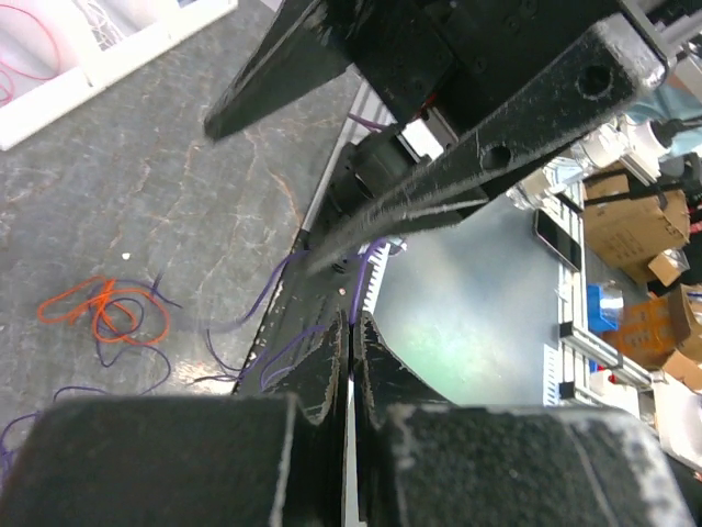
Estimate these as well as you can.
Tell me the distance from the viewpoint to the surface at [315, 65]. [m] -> 0.173 metres
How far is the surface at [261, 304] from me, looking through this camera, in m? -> 0.478 metres
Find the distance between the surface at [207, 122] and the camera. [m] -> 0.163 metres
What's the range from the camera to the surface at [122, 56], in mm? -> 444 millimetres
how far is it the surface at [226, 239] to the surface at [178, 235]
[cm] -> 5.2 centimetres
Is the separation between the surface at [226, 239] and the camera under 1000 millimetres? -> yes
